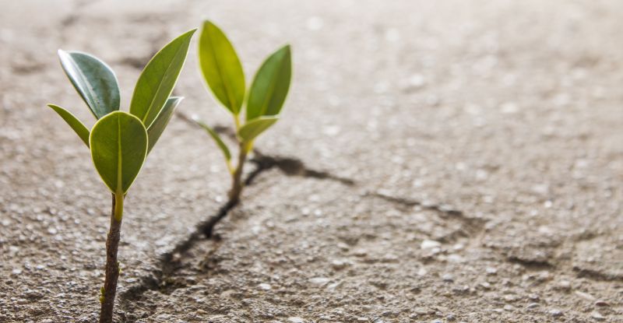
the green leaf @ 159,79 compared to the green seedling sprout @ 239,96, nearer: green leaf
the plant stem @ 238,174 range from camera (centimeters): 57.6
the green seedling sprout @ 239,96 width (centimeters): 5.1
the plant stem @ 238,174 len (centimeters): 3.2
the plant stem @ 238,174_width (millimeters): 5
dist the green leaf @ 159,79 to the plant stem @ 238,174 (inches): 5.1
